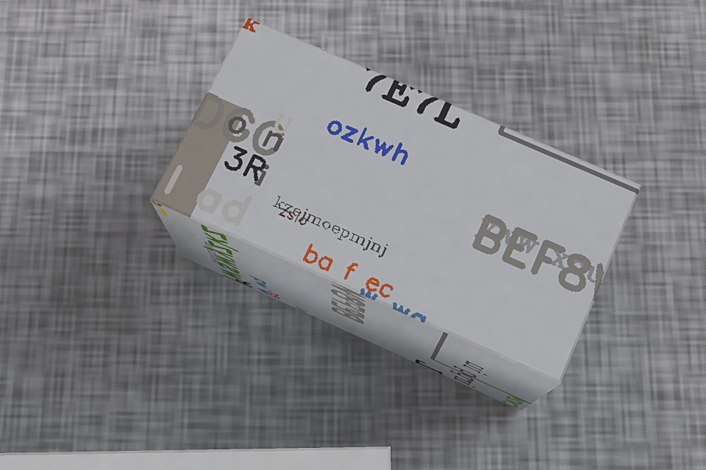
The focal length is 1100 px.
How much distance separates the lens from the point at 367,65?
43.7cm

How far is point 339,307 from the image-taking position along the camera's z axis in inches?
14.60

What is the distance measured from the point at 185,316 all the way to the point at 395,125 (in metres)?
0.116

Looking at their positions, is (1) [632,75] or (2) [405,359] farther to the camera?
(1) [632,75]

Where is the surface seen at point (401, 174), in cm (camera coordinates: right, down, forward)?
(1.5, -1.9, 34.6)

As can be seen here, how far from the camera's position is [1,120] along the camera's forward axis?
42.9cm

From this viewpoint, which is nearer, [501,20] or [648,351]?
[648,351]

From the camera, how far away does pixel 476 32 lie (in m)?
0.441

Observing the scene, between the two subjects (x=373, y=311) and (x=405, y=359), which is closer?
(x=373, y=311)

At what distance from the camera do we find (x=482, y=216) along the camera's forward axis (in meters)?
0.343

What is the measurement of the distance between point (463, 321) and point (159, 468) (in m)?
0.100

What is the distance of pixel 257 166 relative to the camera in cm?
34.6

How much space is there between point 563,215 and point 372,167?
2.42 inches

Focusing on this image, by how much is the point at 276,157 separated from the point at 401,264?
52mm

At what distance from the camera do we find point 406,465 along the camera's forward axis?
1.299 feet

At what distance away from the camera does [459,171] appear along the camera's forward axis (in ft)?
1.137

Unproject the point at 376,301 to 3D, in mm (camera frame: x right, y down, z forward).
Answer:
(7, 20, 336)

